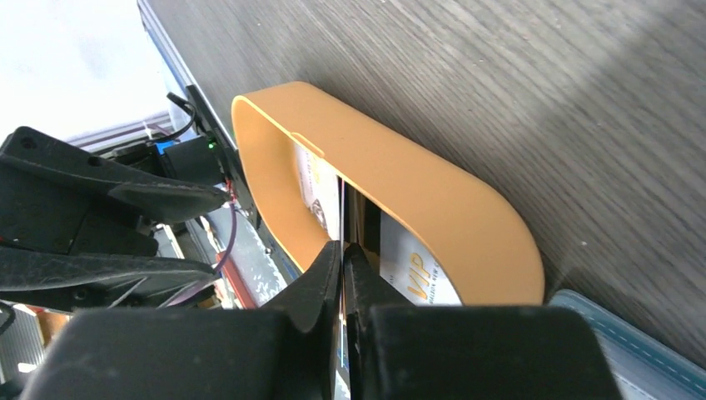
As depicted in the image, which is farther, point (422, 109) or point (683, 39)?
point (422, 109)

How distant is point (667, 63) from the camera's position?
78mm

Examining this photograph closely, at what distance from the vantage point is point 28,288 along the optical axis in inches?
6.99

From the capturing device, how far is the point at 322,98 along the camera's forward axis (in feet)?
0.593

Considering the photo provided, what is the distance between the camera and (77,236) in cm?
21.9

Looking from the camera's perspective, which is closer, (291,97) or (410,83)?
(410,83)

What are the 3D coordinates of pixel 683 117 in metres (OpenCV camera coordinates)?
(0.074, -0.019, 0.079)

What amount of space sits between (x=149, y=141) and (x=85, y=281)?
25.8 cm

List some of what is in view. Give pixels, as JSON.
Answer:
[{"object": "card", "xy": [341, 208]}]

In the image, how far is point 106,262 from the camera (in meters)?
0.188

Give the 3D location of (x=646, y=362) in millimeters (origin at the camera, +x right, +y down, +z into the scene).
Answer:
(83, 44, 99)

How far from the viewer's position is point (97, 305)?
0.212 m

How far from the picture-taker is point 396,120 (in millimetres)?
160

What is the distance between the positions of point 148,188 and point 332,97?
124 mm

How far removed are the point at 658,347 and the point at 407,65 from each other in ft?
0.399

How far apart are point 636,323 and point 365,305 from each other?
0.285 feet

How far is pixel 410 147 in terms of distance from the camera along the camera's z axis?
0.464 feet

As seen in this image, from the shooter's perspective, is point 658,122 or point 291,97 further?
point 291,97
